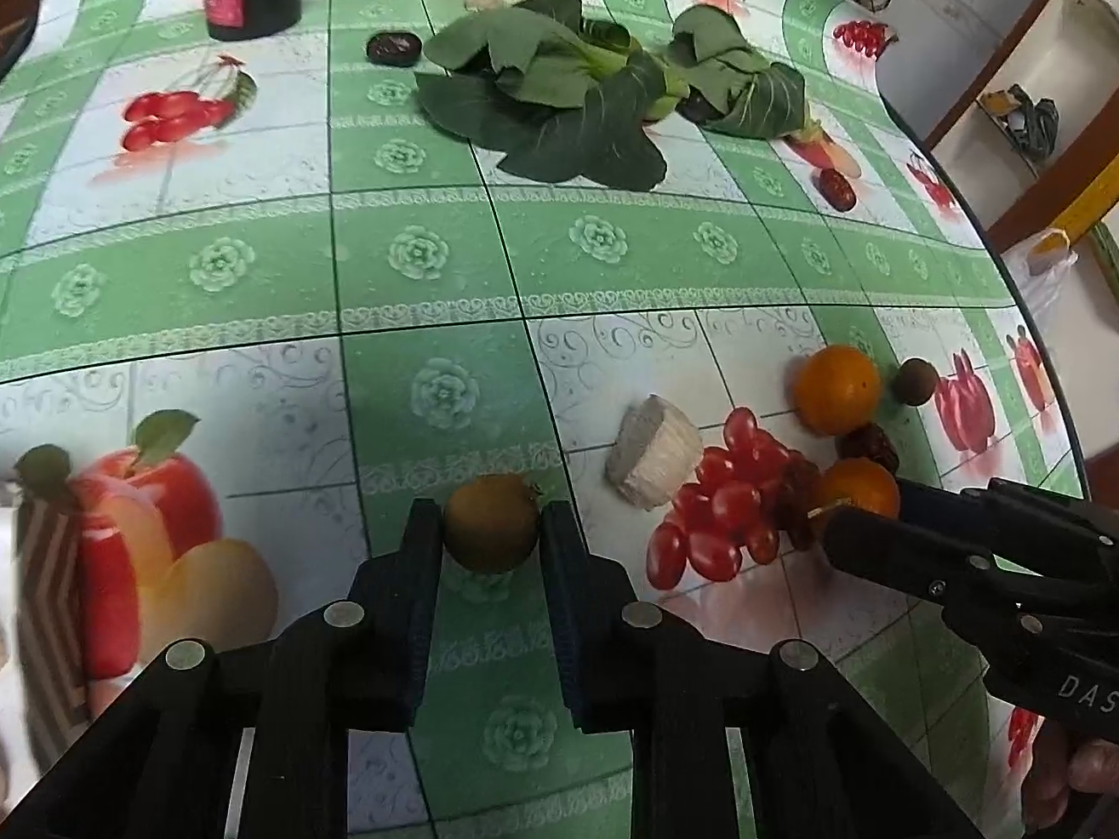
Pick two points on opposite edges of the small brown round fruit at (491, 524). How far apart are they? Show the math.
Real size ≈ 2.4 cm
Opposite edges: (491, 474), (491, 574)
Apparent size = 574 − 474 = 100 px
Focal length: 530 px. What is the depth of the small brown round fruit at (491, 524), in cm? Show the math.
Depth = focal length × real size ÷ apparent size = 530 × 2.4 ÷ 100 = 12.7 cm
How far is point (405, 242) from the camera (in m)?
0.173
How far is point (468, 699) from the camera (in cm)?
11.9
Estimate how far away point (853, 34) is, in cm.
34.3
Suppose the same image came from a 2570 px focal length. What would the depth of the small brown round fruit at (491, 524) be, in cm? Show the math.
Depth = focal length × real size ÷ apparent size = 2570 × 2.4 ÷ 100 = 61.7 cm
